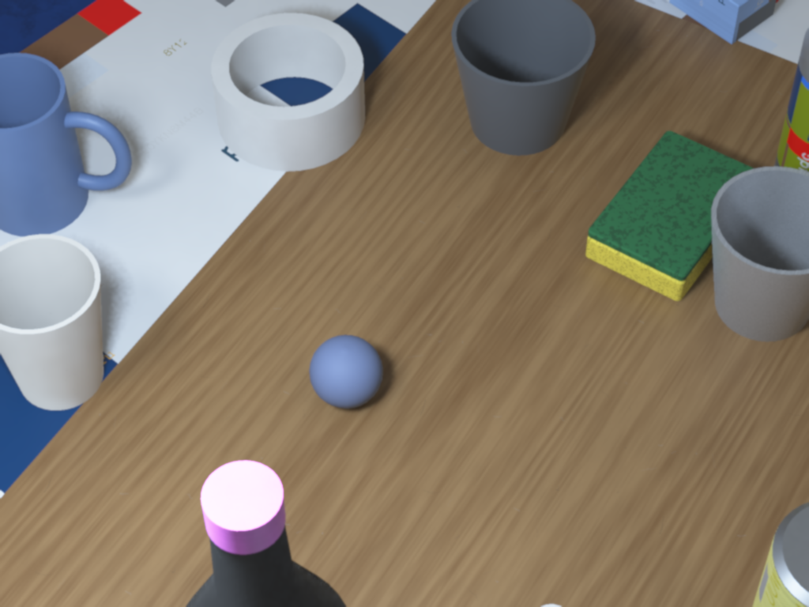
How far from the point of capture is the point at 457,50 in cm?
111.1

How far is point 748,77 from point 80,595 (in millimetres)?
572

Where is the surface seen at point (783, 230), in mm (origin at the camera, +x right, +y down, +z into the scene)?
(230, -44, 1073)

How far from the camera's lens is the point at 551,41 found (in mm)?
1164

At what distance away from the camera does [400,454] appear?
3.337ft

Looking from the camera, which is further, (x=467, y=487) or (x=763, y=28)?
(x=763, y=28)

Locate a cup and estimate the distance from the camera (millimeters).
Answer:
[522,57], 1180 millimeters

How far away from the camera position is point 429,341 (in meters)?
1.067

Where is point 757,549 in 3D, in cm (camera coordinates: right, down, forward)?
(19.5, 13.6, 97.6)

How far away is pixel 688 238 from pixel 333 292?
0.221m

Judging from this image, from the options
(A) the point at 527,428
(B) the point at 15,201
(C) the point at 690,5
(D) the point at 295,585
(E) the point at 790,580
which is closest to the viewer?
(D) the point at 295,585

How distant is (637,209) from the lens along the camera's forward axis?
3.597 feet

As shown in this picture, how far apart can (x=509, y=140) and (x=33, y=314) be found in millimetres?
326

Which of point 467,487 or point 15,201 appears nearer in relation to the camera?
point 467,487

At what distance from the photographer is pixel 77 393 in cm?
102.8

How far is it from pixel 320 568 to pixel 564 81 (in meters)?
0.344

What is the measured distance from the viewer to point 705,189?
1.106m

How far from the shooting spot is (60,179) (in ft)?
3.590
